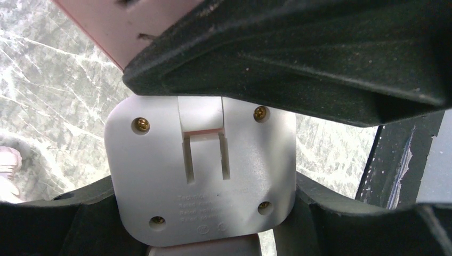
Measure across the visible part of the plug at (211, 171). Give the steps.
Actual span ≈ 6.5 cm
Edges: (111, 171), (296, 171)
Span in the image = 296 - 111 = 185 px
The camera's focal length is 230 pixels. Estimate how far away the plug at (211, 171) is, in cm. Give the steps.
Depth = focal length × actual span / span in the image = 230 × 6.5 / 185 = 8.1 cm
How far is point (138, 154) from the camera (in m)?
0.076
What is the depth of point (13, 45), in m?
0.260
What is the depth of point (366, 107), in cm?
6.8
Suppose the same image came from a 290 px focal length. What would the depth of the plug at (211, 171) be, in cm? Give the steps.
Depth = focal length × actual span / span in the image = 290 × 6.5 / 185 = 10.2 cm
